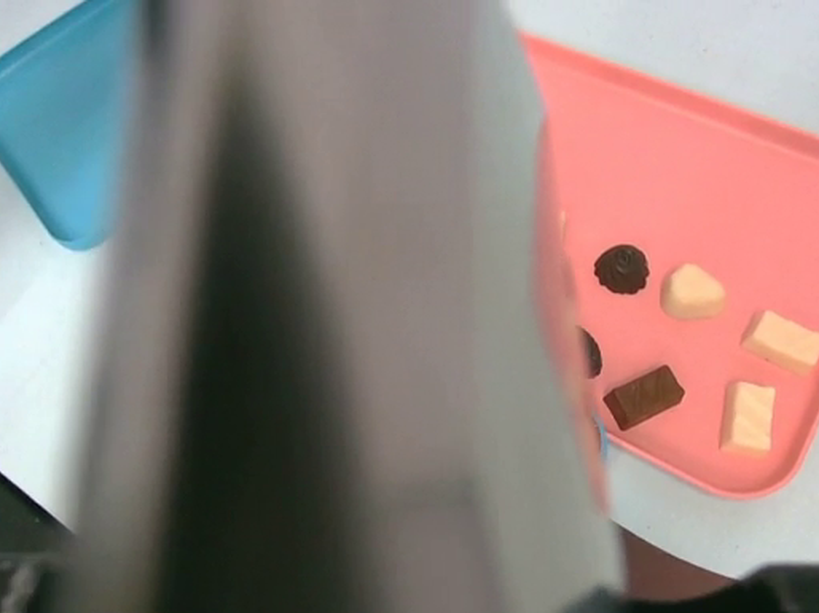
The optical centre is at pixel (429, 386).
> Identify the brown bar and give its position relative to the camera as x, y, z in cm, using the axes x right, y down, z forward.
11.0, 0.6, 31.9
